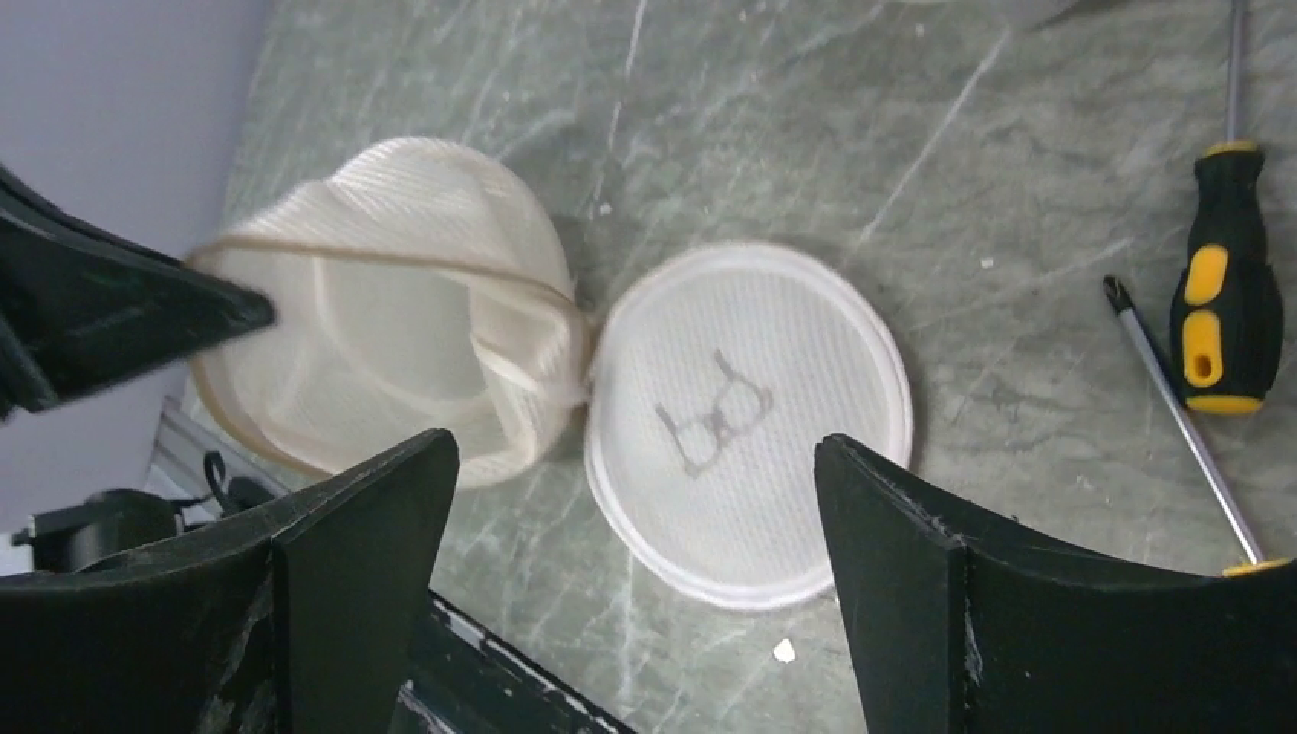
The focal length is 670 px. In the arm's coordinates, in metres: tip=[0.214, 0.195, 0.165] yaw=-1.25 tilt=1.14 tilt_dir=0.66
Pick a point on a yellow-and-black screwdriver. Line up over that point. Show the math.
Yellow-and-black screwdriver: pixel (1227, 306)
Where the gripper would land: (871, 457)
Offset right in the image ≈ 0.117 m
Offset up in the image ≈ 0.043 m
Image right, in the arm's axes = (cos(yaw), sin(yaw)) = (cos(-1.25), sin(-1.25)) = (0.315, -0.949)
Image up, in the arm's axes = (-sin(yaw), cos(yaw)) = (0.949, 0.315)
Move = offset right × image right + offset up × image up = 0.117 × (0.315, -0.949) + 0.043 × (0.949, 0.315) = (0.078, -0.097) m
New position = tip + move = (0.214, 0.195) + (0.078, -0.097) = (0.292, 0.098) m
Distance to move = √(0.078² + (-0.097)²) = 0.124 m
Lined up before moving (within 0.02 m)? 0.124 ≥ 0.02, so no
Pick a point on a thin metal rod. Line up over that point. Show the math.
Thin metal rod: pixel (1231, 118)
Where the gripper would land: (871, 457)
Offset right in the image ≈ 0.125 m
Offset up in the image ≈ 0.108 m
Image right, in the arm's axes = (cos(yaw), sin(yaw)) = (cos(-1.25), sin(-1.25)) = (0.315, -0.949)
Image up, in the arm's axes = (-sin(yaw), cos(yaw)) = (0.949, 0.315)
Move = offset right × image right + offset up × image up = 0.125 × (0.315, -0.949) + 0.108 × (0.949, 0.315) = (0.142, -0.085) m
New position = tip + move = (0.214, 0.195) + (0.142, -0.085) = (0.356, 0.110) m
Distance to move = √(0.142² + (-0.085)²) = 0.165 m
Lined up before moving (within 0.02 m)? 0.165 ≥ 0.02, so no
